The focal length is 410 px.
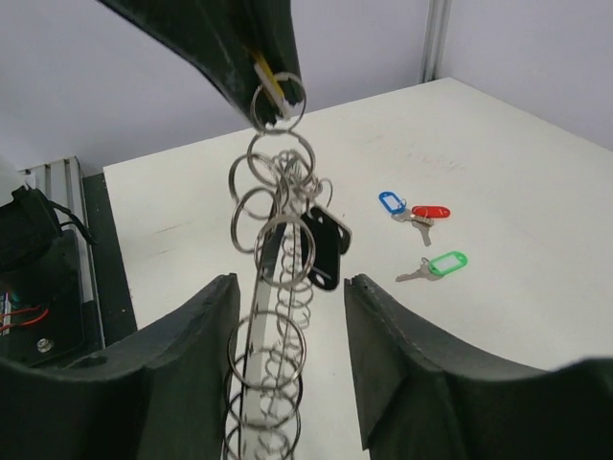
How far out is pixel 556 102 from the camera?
0.672m

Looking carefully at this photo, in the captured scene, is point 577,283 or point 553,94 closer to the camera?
point 577,283

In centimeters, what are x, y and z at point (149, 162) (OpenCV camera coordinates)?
(-25.1, -10.8, 65.3)

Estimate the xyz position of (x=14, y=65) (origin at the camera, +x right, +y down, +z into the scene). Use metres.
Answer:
(-0.416, -0.234, 0.574)

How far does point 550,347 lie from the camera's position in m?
0.378

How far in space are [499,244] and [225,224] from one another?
0.330 metres

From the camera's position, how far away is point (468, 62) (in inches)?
31.40

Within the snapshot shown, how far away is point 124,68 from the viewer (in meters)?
0.633

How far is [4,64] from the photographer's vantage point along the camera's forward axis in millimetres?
568

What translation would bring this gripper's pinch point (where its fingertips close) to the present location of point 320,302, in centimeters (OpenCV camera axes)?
(1.9, 5.5, 27.6)

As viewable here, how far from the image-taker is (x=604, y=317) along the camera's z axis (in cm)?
40.0

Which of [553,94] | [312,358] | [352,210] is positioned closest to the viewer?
[312,358]

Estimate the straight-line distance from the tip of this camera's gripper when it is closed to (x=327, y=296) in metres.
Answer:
0.287

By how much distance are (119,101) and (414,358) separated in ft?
2.310

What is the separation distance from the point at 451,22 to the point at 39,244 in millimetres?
792

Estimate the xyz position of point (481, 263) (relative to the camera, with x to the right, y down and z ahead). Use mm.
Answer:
(192, 37, 460)

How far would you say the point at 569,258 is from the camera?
461 mm

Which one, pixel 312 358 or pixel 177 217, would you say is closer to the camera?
pixel 312 358

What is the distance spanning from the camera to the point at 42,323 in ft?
1.329

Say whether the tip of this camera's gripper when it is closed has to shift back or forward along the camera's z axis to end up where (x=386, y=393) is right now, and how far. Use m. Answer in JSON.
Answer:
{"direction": "back", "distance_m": 0.061}

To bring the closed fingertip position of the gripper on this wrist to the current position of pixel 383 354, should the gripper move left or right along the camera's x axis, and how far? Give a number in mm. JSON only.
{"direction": "right", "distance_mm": 22}

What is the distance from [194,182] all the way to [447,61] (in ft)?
1.898

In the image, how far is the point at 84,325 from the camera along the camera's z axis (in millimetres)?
409

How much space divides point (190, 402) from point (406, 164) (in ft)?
1.895

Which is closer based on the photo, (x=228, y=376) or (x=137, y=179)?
(x=228, y=376)

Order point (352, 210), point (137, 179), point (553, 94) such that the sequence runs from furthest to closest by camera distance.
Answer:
1. point (553, 94)
2. point (137, 179)
3. point (352, 210)

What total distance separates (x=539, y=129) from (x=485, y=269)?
35.9cm
